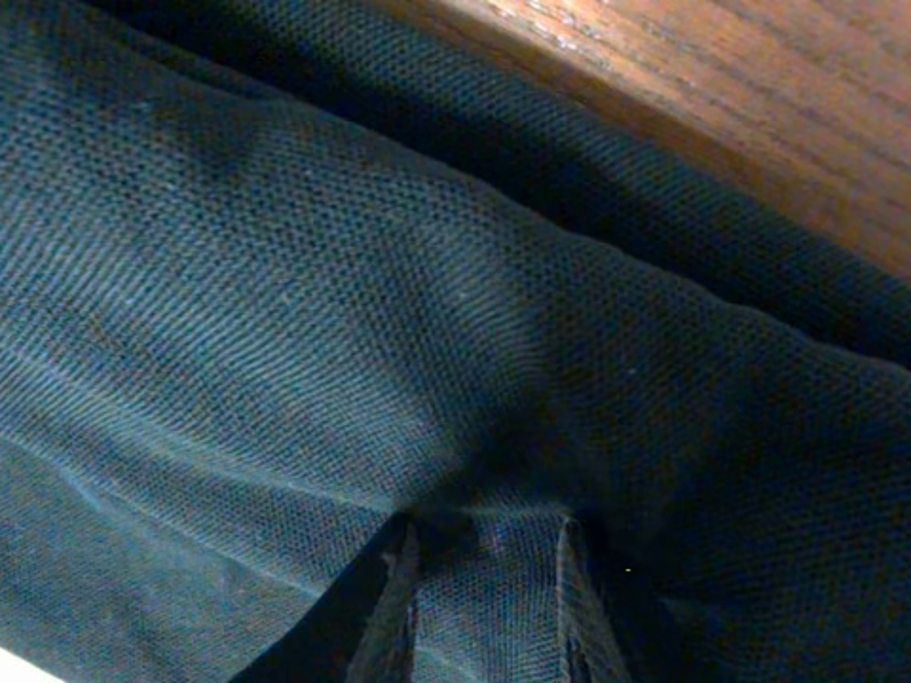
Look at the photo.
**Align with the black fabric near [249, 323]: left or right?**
Left

